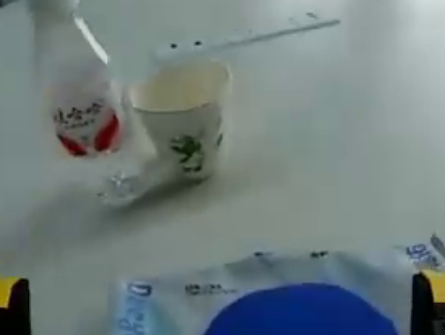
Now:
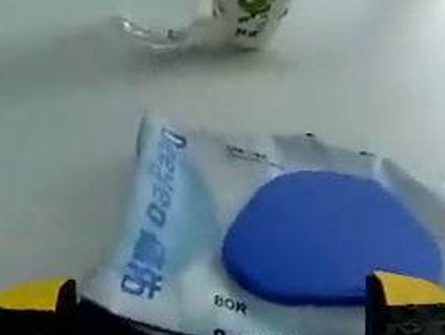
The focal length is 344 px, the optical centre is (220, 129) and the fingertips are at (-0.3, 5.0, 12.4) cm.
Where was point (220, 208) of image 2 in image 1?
out of view
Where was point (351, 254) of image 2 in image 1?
out of view
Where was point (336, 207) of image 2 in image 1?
[286, 318]
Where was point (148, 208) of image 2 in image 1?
out of view
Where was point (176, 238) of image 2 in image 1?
out of view
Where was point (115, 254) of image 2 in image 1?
out of view
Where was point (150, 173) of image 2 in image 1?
[120, 328]
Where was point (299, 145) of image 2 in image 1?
[250, 267]
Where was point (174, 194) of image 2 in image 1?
out of view
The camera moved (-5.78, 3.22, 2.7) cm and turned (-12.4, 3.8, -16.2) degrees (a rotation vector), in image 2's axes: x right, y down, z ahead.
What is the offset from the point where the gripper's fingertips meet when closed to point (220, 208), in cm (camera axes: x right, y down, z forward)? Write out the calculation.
In image 1: out of view, so can't triangulate
Estimated depth ≈ 15.4 cm
Right of the camera = (x - centre x) · depth / focal length = (220 - 220) · 15.4 / 344 = 0.0 cm
Down from the camera = (y - centre y) · depth / focal length = (208 - 129) · 15.4 / 344 = 3.5 cm
From the fingertips = (right, down, depth) - fingertips = (0.0, 3.5, 15.4) - (-0.3, 5.0, 12.4) = (0.3, -1.5, 3.0) cm
Between the fingers? no
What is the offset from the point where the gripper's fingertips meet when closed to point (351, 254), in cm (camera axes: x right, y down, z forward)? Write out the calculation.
In image 1: out of view, so can't triangulate
Estimated depth ≈ 13.9 cm
Right of the camera ≈ 5.9 cm
Down from the camera ≈ 5.6 cm
From the fingertips = (right, down, depth) - fingertips = (5.9, 5.6, 13.9) - (-0.3, 5.0, 12.4) = (6.2, 0.6, 1.5) cm
Between the fingers? no
